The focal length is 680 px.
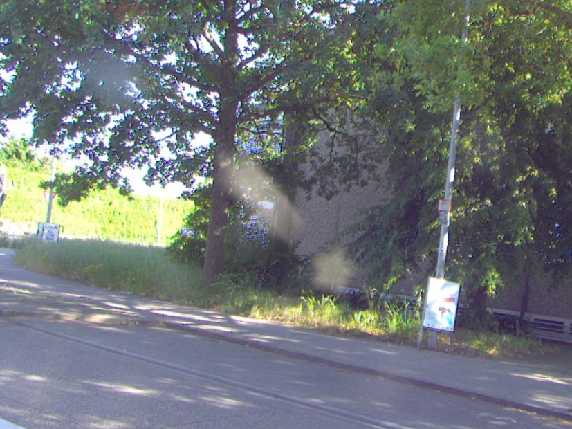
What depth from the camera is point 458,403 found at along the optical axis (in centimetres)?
802

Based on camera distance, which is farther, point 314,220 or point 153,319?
point 314,220

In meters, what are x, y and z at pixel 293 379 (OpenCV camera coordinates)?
(0.10, 2.03, 8.73)

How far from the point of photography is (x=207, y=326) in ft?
41.1

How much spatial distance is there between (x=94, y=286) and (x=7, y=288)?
2.44 m

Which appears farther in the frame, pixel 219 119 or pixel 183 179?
pixel 183 179

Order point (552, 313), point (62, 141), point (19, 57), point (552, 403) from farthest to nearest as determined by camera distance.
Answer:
point (62, 141) → point (552, 313) → point (19, 57) → point (552, 403)

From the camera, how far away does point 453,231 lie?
1347 cm

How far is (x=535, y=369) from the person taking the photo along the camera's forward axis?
34.4 feet

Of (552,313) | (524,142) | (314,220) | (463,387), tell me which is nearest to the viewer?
(463,387)

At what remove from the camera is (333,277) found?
17.9 meters

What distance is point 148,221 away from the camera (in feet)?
274

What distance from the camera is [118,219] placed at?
8007cm

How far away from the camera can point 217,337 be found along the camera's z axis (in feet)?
37.9

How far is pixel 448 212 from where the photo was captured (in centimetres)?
1187

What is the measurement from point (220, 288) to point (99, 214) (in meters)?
64.3

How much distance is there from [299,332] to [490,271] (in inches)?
155

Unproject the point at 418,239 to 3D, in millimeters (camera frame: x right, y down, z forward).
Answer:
(2782, 472, 14081)

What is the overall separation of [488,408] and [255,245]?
37.1 feet

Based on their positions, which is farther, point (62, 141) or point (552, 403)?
point (62, 141)

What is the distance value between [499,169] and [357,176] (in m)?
9.36

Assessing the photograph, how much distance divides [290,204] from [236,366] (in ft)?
56.0

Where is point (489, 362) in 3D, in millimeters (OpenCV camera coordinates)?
(3401, 2372, 10974)
